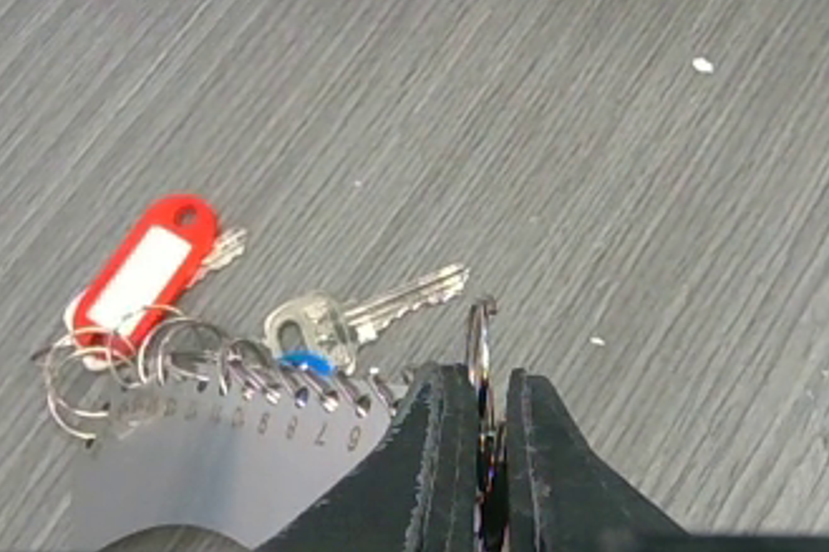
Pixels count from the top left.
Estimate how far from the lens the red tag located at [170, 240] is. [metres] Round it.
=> 0.26 m
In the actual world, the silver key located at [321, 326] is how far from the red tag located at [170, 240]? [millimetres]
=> 51 mm
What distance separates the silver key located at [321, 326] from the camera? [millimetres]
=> 248 mm
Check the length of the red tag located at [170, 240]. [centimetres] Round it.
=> 5 cm
